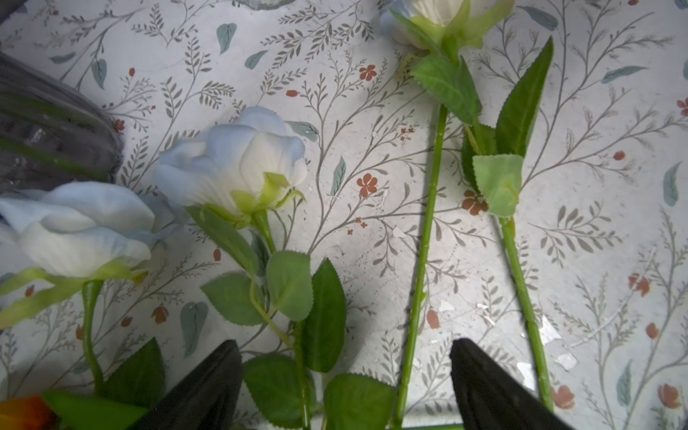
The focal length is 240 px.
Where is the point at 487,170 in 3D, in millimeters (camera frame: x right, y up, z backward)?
(78, 22, -131)

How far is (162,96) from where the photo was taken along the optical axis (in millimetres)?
206

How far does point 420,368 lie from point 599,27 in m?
0.275

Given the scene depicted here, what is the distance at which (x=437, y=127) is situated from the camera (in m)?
0.174

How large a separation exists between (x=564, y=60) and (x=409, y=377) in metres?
0.243

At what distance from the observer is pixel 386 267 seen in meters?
0.162

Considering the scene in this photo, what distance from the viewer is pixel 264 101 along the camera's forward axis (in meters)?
0.197

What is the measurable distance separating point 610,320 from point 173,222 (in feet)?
0.964

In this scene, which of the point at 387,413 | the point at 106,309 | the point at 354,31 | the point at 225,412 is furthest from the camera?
the point at 354,31

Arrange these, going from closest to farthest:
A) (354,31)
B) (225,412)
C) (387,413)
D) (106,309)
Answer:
(225,412), (387,413), (106,309), (354,31)

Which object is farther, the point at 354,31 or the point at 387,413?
the point at 354,31

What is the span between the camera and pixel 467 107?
5.62 inches

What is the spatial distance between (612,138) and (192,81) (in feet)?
1.067

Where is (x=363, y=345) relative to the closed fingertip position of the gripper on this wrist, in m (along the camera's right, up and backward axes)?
(0.013, -0.027, -0.057)

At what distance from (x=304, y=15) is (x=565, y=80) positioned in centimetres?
21.5

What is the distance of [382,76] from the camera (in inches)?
7.62

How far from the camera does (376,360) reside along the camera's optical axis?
150 millimetres

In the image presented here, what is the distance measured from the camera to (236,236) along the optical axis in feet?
0.468

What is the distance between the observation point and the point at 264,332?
0.158 m

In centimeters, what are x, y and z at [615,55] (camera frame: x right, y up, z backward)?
(20.5, 11.2, -18.2)

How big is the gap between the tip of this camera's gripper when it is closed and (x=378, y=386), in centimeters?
7.1

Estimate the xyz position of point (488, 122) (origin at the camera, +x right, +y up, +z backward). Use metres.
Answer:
(0.107, 0.064, -0.178)

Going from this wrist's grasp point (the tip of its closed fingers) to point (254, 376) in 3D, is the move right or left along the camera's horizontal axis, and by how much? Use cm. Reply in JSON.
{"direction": "left", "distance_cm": 5.6}

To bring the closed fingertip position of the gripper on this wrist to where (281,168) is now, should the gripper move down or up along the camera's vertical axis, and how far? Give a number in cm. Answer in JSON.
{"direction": "up", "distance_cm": 7.6}

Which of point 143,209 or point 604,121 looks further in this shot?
point 604,121

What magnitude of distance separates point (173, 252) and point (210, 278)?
0.114 feet

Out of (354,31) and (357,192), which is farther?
(354,31)
